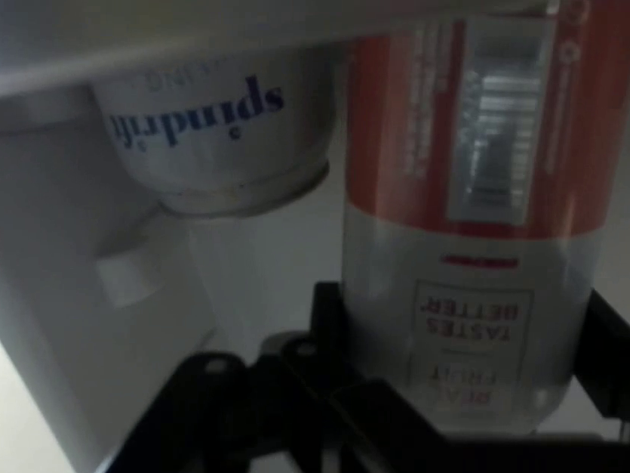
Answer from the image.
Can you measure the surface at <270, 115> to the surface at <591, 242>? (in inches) about 3.2 in
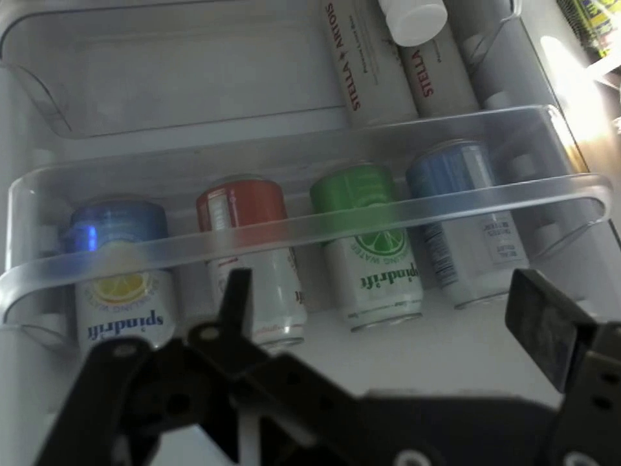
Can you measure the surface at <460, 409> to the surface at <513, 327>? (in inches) about 3.0 in
